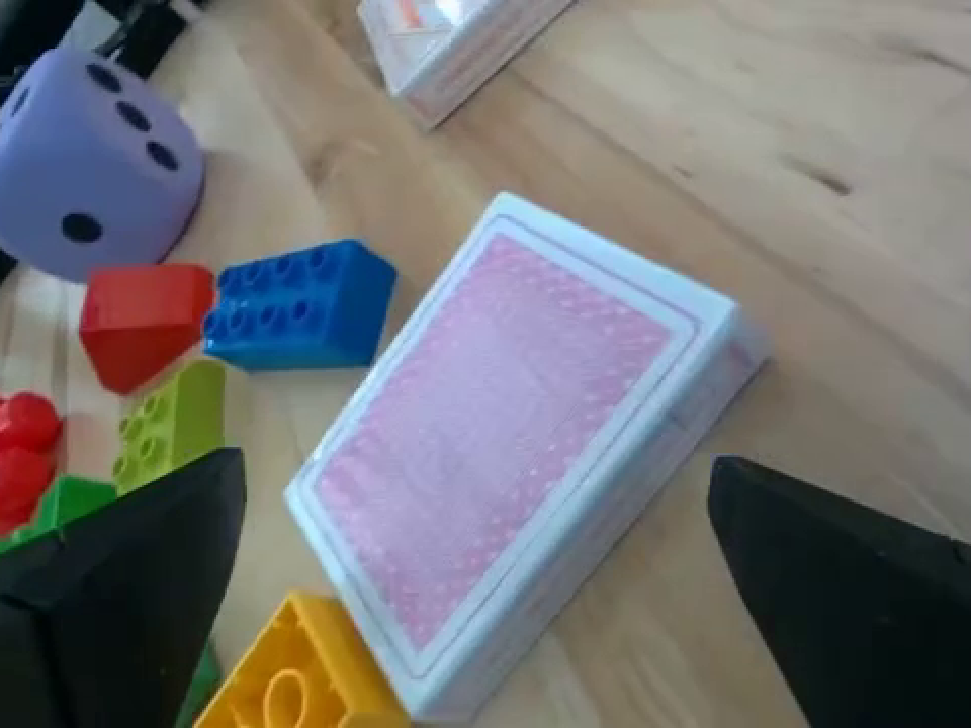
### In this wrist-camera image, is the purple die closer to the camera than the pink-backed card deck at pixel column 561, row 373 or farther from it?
farther

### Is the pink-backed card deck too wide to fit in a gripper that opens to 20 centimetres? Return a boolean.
false

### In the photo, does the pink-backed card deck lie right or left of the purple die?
right

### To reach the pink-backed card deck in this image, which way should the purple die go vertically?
down

